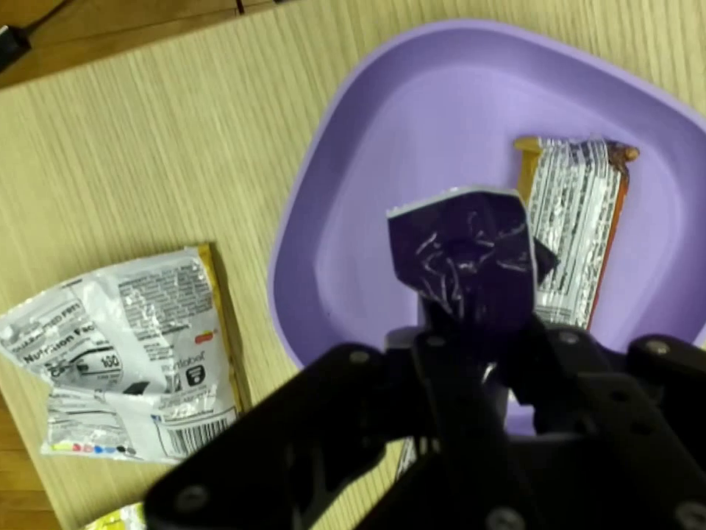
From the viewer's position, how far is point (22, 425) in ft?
1.138

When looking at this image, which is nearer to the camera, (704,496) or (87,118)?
(704,496)

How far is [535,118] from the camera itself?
0.768ft

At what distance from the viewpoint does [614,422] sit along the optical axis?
0.087m

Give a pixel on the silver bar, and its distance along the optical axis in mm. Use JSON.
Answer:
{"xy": [573, 228], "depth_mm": 217}

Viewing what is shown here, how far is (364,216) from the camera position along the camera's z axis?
0.864ft

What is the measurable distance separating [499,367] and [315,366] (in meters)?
0.054

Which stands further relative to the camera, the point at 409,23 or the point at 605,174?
the point at 409,23

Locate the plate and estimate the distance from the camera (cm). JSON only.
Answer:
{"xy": [402, 148], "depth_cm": 25.0}

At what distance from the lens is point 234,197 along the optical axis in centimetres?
27.5

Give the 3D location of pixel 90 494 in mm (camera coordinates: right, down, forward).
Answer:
(-168, 147, 352)

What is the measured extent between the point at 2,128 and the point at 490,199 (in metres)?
0.273

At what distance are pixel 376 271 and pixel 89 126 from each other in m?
0.165

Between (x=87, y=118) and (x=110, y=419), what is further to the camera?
(x=110, y=419)

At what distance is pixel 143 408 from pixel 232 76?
17.2cm

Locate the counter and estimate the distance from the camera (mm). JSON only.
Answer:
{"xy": [116, 184], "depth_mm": 286}

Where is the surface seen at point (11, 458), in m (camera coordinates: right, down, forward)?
(-0.837, 0.475, 1.354)

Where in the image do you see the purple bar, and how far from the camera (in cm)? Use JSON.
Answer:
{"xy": [458, 242], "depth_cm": 13.8}

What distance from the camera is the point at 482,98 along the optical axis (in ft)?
0.776

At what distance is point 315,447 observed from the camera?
0.338ft

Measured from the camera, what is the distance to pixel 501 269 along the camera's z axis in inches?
5.34
